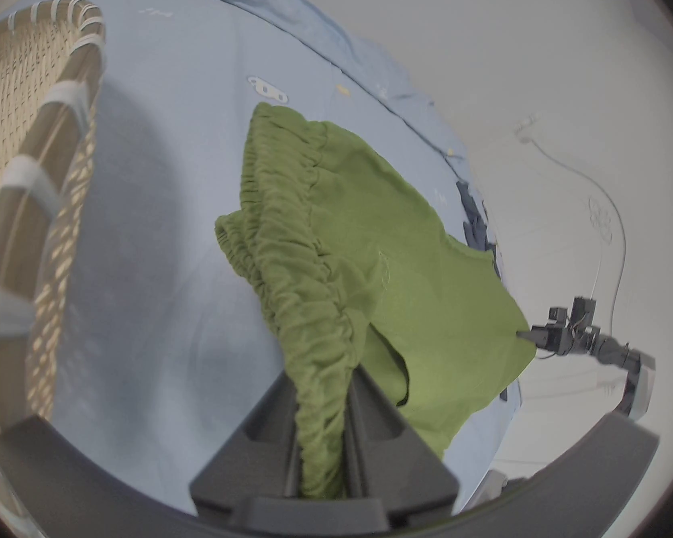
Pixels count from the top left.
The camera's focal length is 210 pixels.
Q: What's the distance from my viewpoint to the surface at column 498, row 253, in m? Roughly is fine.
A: Roughly 0.87 meters.
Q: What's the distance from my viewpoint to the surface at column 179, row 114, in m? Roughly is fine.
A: Roughly 0.10 meters.
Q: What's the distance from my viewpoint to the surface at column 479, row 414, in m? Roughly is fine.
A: Roughly 0.32 meters.
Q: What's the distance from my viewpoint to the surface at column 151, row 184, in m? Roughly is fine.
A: Roughly 0.09 meters.
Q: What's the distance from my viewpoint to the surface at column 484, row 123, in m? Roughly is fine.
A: Roughly 1.00 meters.
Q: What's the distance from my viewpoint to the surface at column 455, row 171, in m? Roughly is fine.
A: Roughly 0.68 meters.
